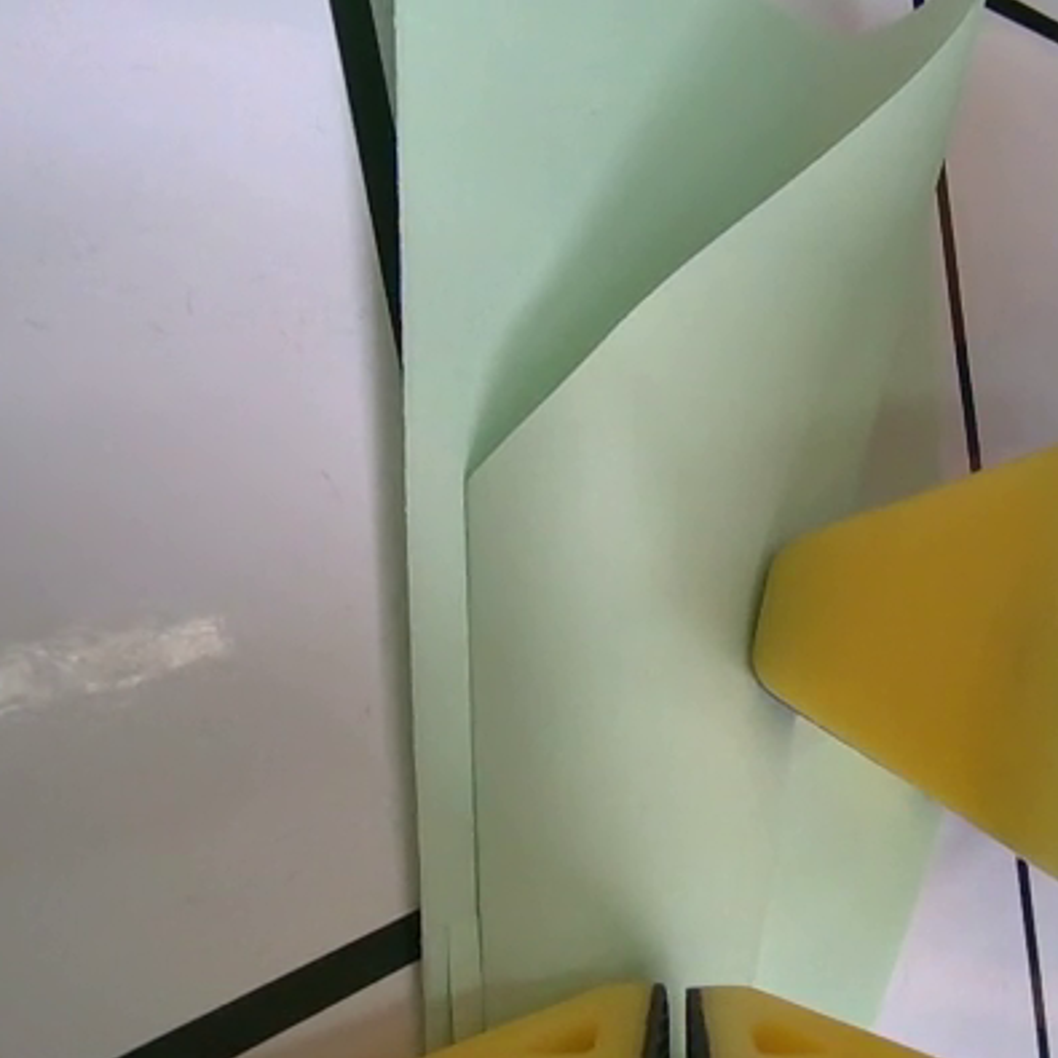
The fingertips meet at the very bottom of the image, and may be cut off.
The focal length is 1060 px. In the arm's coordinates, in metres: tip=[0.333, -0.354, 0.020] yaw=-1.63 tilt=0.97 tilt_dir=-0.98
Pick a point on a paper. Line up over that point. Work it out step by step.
Paper: at (662, 199)
Going straight down, the gripper lands at: (595, 1011)
Gap right in the picture ≈ 0.004 m
Gap up in the picture ≈ 0.079 m
Picture right, in the arm's axes = (cos(yaw), sin(yaw)) = (cos(-1.63), sin(-1.63)) = (-0.059, -0.998)
Picture up, in the arm's axes = (-sin(yaw), cos(yaw)) = (0.998, -0.059)
Move = gap right · picture right + gap up · picture up = 0.004 · (-0.059, -0.998) + 0.079 · (0.998, -0.059) = (0.079, -0.009) m
Target = tip + move = (0.333, -0.354) + (0.079, -0.009) = (0.412, -0.363) m
Length of the move = √(0.079² + (-0.009)²) = 0.080 m
Lined up already (within 0.02 m)? 0.080 ≥ 0.02, so no
